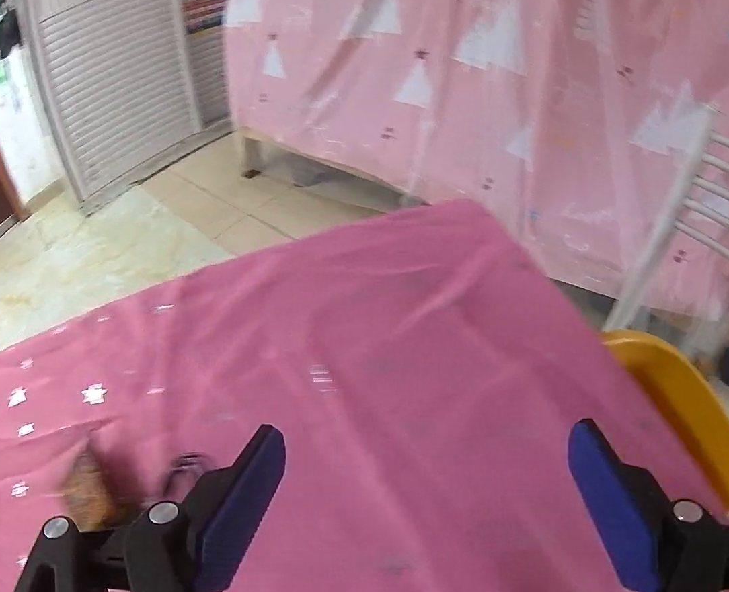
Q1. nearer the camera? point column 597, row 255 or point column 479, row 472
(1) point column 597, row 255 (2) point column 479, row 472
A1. 2

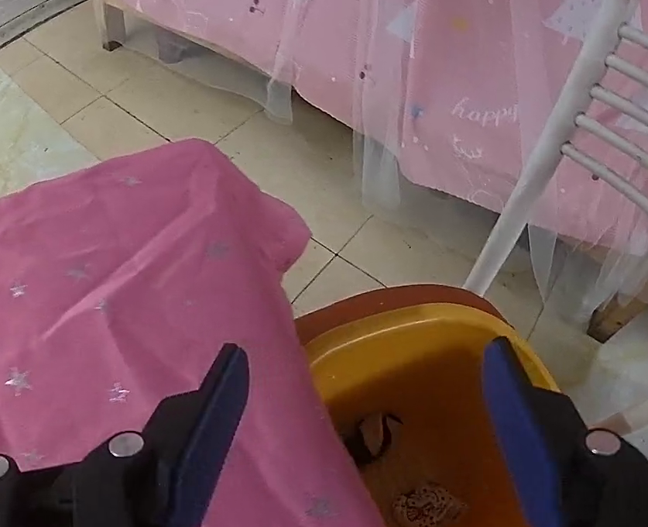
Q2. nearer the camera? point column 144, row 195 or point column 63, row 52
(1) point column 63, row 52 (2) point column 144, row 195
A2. 2

